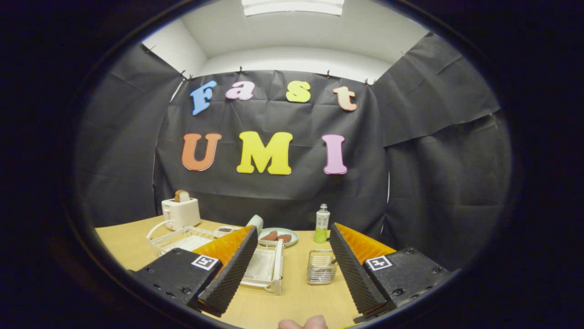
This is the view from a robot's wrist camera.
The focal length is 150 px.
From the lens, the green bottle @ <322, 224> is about 59.2 cm away.
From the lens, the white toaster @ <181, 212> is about 49.2 cm away.
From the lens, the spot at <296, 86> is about 104.1 cm away.
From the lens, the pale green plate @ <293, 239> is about 60.2 cm away.
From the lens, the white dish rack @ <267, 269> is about 33.6 cm away.
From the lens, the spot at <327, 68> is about 112.6 cm away.
